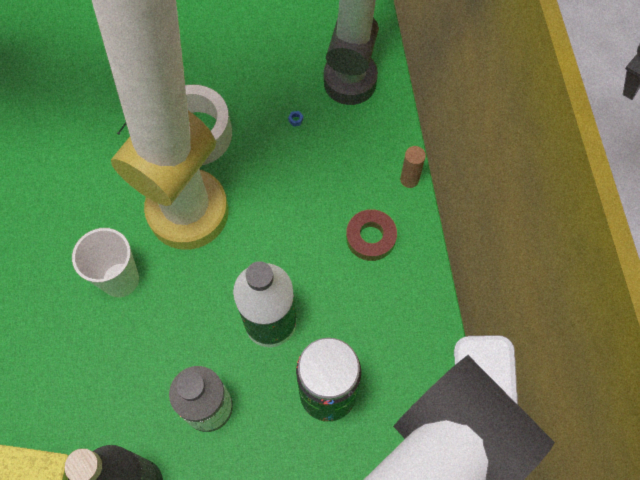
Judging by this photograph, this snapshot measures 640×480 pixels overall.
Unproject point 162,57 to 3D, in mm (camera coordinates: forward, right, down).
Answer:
(634, -135, -156)

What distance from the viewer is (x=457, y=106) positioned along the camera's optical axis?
1282 millimetres

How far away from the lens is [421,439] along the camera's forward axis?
0.490 metres

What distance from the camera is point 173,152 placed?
811 millimetres

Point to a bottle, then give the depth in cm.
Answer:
(201, 399), 82.1 cm

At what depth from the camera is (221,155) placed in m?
1.075

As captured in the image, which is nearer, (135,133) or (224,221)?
(135,133)

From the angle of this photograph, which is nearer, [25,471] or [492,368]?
[492,368]

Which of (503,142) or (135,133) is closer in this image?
(135,133)

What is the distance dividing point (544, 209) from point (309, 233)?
1.030 feet

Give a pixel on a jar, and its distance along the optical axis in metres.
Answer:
(328, 379), 0.798 metres

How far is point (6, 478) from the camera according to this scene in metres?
0.876

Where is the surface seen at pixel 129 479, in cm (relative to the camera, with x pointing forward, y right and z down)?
(76.3, -19.6, 24.7)

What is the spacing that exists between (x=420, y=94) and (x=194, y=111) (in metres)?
0.636

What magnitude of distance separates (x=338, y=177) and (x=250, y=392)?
12.90 inches

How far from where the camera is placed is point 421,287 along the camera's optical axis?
39.24 inches

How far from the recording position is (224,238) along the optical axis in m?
1.025

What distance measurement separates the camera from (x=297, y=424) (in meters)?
0.929

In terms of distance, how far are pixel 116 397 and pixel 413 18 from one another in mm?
1012
